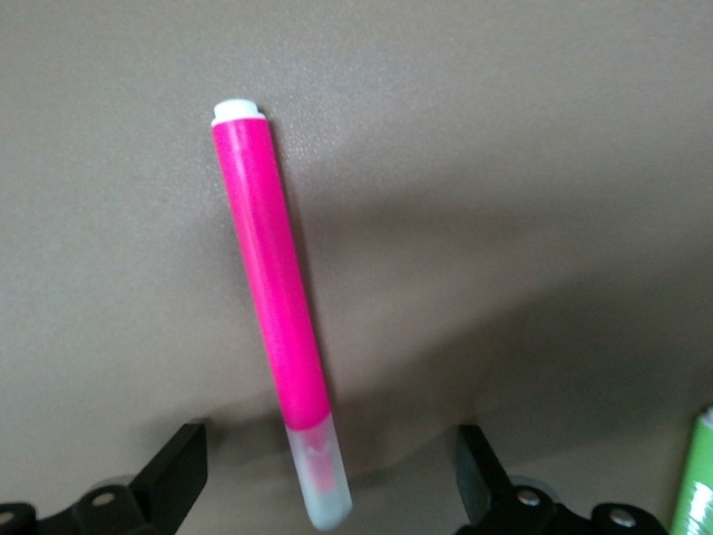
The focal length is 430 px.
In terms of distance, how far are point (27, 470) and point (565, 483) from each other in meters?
0.185

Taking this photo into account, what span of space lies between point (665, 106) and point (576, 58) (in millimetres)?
29

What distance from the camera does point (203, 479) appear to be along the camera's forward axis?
14.5 centimetres

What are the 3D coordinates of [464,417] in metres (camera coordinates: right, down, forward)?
(0.034, 0.048, 0.142)

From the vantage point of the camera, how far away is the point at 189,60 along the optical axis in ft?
0.389

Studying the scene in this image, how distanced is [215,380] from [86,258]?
5.5cm

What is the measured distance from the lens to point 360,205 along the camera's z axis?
12.7cm

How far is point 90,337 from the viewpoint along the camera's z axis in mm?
137

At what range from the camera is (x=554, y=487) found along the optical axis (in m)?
0.147

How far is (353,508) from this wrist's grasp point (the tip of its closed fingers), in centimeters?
2.6

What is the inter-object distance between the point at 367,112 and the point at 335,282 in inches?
1.98

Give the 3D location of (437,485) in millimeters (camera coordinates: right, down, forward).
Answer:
(27, 74, 148)

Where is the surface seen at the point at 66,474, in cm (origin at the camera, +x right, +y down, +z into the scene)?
(-10.2, 7.0, 14.9)

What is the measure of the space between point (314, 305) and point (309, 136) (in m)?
0.051

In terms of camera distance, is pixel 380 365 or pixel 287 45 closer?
pixel 287 45

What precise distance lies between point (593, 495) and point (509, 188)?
0.358 ft

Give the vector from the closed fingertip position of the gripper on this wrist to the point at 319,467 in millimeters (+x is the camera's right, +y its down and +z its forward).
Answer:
(-2, -1, -29)

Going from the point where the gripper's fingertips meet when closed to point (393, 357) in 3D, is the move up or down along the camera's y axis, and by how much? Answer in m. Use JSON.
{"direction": "up", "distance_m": 0.035}

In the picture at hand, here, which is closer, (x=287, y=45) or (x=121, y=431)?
(x=287, y=45)

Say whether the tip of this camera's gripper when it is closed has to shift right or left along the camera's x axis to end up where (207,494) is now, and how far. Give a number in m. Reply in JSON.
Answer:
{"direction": "left", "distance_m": 0.043}

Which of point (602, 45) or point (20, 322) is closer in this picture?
point (602, 45)

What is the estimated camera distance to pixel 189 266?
132mm

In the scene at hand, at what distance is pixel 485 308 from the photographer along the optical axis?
0.133m

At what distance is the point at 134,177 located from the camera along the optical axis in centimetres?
12.6

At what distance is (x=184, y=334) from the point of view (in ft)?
0.449
